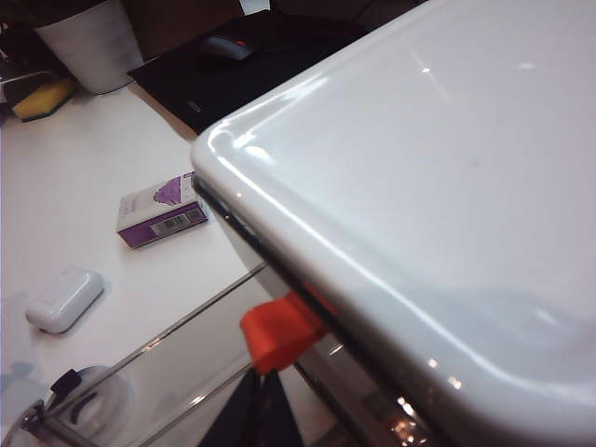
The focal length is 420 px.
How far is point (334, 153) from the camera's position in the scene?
110 millimetres

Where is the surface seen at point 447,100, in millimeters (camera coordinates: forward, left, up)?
(114, -39, 33)

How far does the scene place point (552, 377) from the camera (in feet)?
0.180

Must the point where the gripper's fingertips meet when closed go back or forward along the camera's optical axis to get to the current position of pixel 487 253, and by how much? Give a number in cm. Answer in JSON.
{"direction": "back", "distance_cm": 2.5}

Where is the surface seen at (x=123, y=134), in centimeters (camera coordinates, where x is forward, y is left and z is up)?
(60.9, 25.8, 12.5)

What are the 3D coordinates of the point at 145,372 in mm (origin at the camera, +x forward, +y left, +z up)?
(278, 103, -99)

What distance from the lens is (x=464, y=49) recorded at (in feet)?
0.436

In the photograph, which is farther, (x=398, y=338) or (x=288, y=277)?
(x=288, y=277)

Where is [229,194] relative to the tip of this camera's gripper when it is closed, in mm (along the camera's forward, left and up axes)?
(16, 11, 45)

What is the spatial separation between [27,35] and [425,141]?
99.8cm

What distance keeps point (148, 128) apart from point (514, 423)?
619 mm

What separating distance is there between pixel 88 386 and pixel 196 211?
0.160 metres

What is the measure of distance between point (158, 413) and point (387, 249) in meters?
0.229

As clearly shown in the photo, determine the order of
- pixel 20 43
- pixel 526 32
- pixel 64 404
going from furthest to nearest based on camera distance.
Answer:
pixel 20 43 → pixel 64 404 → pixel 526 32

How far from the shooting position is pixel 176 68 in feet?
2.266

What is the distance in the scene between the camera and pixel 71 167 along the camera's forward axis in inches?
22.65

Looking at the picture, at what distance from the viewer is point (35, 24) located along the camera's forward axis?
721 mm

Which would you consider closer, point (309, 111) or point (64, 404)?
point (309, 111)

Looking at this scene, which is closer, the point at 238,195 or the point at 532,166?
the point at 532,166

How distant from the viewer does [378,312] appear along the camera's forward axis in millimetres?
70

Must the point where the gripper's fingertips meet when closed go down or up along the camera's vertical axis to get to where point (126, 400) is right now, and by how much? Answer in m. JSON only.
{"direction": "down", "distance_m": 0.073}

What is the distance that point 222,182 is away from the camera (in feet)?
0.382

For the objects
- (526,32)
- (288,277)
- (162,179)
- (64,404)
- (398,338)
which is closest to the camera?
(398,338)

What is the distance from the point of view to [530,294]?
64 mm

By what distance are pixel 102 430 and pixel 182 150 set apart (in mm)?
339

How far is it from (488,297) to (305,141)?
7.0 centimetres

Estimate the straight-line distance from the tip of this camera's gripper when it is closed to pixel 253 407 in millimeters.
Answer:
7
